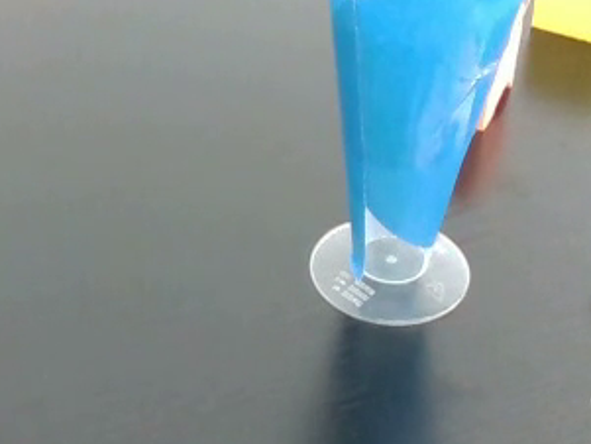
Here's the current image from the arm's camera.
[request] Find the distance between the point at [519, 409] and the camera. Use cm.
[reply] around 35.8 cm
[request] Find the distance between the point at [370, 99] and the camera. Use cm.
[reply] around 33.8 cm
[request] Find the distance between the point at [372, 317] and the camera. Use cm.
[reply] around 38.4 cm
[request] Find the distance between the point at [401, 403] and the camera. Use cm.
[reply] around 35.7 cm
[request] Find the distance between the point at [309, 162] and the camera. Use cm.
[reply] around 45.4 cm
